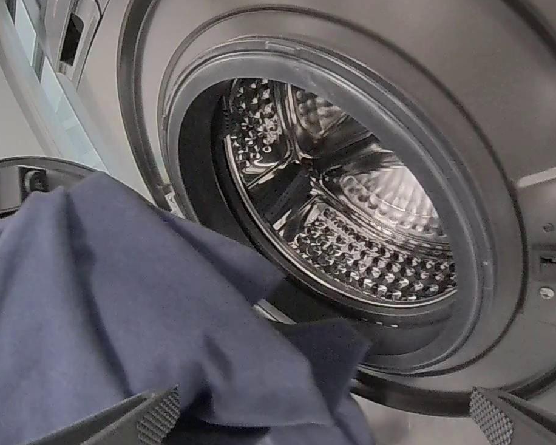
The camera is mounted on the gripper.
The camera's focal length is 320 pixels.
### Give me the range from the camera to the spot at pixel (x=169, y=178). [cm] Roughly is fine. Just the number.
34

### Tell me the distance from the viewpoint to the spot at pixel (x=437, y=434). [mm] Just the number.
295

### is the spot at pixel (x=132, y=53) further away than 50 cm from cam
no

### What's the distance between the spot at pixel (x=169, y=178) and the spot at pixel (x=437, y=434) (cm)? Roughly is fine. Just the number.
43

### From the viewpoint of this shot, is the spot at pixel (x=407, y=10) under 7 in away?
yes

